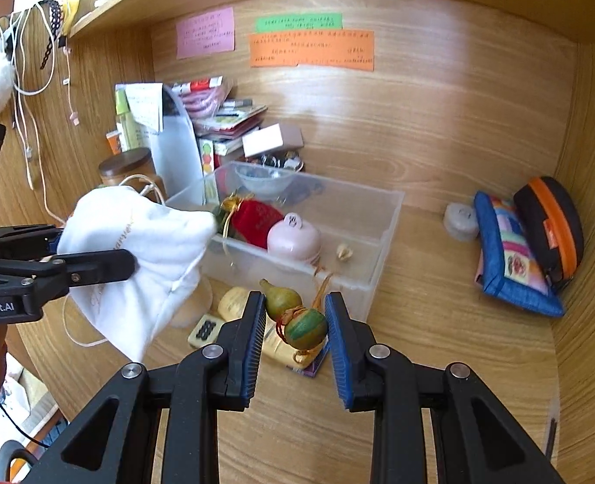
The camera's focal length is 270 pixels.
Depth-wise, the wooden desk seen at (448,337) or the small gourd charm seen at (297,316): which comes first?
the small gourd charm
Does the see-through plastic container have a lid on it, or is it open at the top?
It is open at the top, with no lid on it.
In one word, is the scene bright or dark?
Bright
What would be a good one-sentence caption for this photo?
Robot grippers work at a wooden desk scattered with small items, including a white cloth pouch and a green gourd-shaped ornament.
